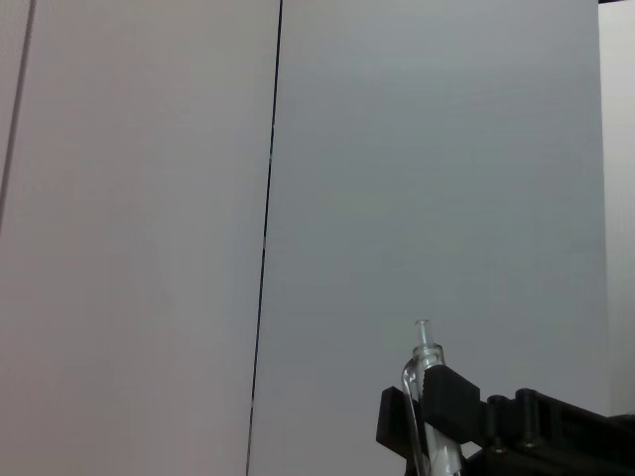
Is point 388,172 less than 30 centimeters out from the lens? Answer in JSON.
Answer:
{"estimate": false}
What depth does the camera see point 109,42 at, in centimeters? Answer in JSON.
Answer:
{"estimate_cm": 50.8}
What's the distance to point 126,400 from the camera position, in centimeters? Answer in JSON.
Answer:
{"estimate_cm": 51.5}
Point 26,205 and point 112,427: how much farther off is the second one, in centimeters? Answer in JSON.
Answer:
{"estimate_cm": 7.6}
